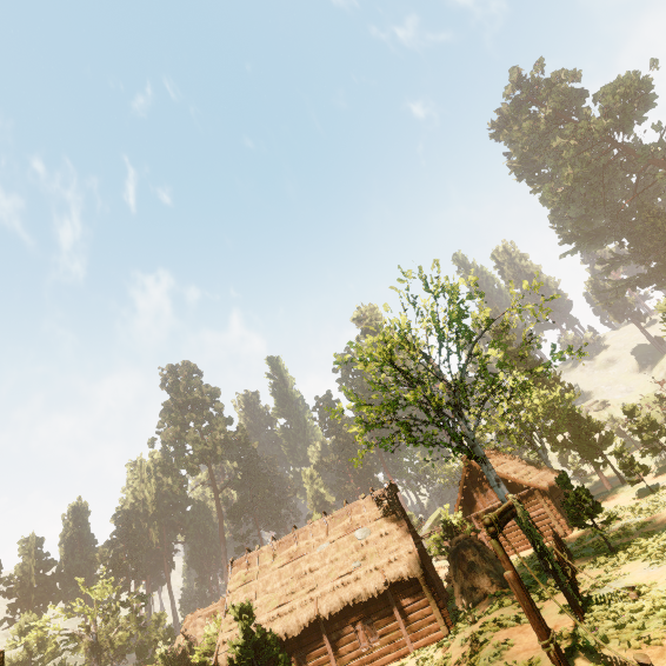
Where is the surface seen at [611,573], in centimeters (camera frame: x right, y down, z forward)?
(999, 869, 1322)

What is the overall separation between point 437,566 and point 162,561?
191 feet

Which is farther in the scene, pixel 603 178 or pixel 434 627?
pixel 603 178

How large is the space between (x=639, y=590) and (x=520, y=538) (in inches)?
826

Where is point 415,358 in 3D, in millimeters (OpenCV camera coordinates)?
(4533, 1464, 20533)

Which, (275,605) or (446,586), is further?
(446,586)

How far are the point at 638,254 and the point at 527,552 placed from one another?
204 feet

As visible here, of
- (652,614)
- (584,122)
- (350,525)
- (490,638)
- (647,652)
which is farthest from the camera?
(584,122)

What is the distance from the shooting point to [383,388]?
62.7ft

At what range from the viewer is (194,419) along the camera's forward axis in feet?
249

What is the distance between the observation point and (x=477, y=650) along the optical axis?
41.3ft

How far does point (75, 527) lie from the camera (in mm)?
72110

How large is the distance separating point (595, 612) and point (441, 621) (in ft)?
33.1

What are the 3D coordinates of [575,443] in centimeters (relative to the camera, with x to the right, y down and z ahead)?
(2572, 1180, 3939)

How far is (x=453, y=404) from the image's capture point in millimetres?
20882

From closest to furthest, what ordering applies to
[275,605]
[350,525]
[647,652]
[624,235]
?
[647,652], [275,605], [350,525], [624,235]

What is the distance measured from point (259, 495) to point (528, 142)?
8803 cm

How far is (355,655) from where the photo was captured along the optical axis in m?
18.9

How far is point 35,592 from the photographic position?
6157cm

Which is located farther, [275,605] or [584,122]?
[584,122]

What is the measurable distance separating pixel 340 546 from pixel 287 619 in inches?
185

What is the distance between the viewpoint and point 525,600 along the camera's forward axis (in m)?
8.77

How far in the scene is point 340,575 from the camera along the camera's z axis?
2089cm
